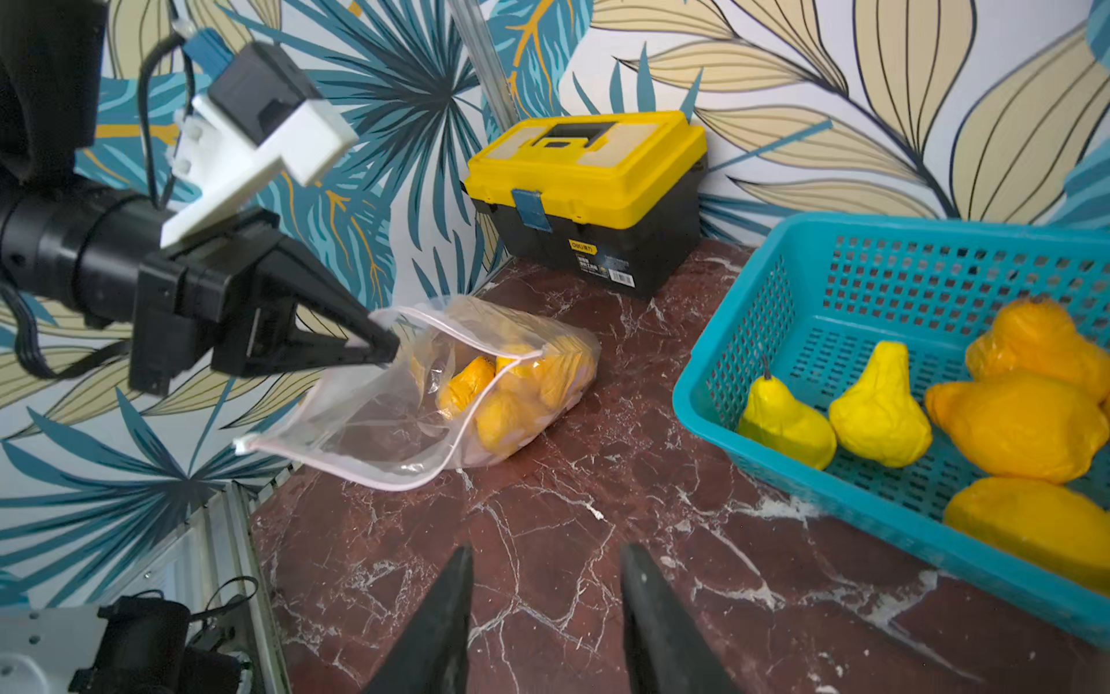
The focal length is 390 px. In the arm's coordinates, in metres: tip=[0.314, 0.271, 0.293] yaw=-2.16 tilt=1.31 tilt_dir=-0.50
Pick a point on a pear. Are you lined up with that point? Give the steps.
Pear: pixel (880, 423)
Where the gripper would land, going straight down: below the picture
Gap right in the picture ≈ 0.191 m
Gap up in the picture ≈ 0.144 m
Picture right, in the arm's axes = (cos(yaw), sin(yaw)) = (cos(-2.16), sin(-2.16)) = (-0.556, -0.831)
Picture up, in the arm's axes = (-sin(yaw), cos(yaw)) = (0.831, -0.556)
Move = gap right * picture right + gap up * picture up = 0.191 * (-0.556, -0.831) + 0.144 * (0.831, -0.556) = (0.013, -0.239) m
Target = tip + move = (0.314, 0.271) + (0.013, -0.239) = (0.327, 0.032) m
Length of the move = sqrt(0.013^2 + (-0.239)^2) = 0.239 m
Lined up (within 0.02 m)? 0.239 >= 0.02, so no
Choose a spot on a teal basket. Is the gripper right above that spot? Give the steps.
Teal basket: pixel (846, 280)
Where the gripper would land, going straight down: below the picture
Gap right in the picture ≈ 0.246 m
Gap up in the picture ≈ 0.297 m
Picture right, in the arm's axes = (cos(yaw), sin(yaw)) = (cos(-2.16), sin(-2.16)) = (-0.556, -0.831)
Picture up, in the arm's axes = (-sin(yaw), cos(yaw)) = (0.831, -0.556)
Move = gap right * picture right + gap up * picture up = 0.246 * (-0.556, -0.831) + 0.297 * (0.831, -0.556) = (0.110, -0.370) m
Target = tip + move = (0.314, 0.271) + (0.110, -0.370) = (0.424, -0.099) m
Length of the move = sqrt(0.110^2 + (-0.370)^2) = 0.386 m
Lined up (within 0.02 m)? 0.386 >= 0.02, so no
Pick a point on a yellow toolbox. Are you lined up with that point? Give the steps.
Yellow toolbox: pixel (583, 186)
Where the gripper would land, going straight down: below the picture
Gap right in the picture ≈ 0.011 m
Gap up in the picture ≈ 0.427 m
Picture right, in the arm's axes = (cos(yaw), sin(yaw)) = (cos(-2.16), sin(-2.16)) = (-0.556, -0.831)
Picture up, in the arm's axes = (-sin(yaw), cos(yaw)) = (0.831, -0.556)
Move = gap right * picture right + gap up * picture up = 0.011 * (-0.556, -0.831) + 0.427 * (0.831, -0.556) = (0.349, -0.247) m
Target = tip + move = (0.314, 0.271) + (0.349, -0.247) = (0.663, 0.024) m
Length of the move = sqrt(0.349^2 + (-0.247)^2) = 0.428 m
Lined up (within 0.02 m)? 0.428 >= 0.02, so no
